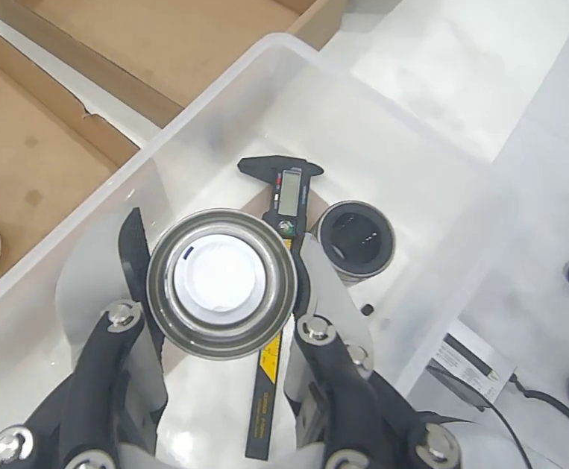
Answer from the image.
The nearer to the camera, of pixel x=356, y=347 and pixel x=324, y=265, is pixel x=356, y=347.
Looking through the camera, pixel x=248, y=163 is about 12.2 in away.
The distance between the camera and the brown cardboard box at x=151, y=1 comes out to 14.5 in.
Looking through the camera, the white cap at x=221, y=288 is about 4.2 in away.
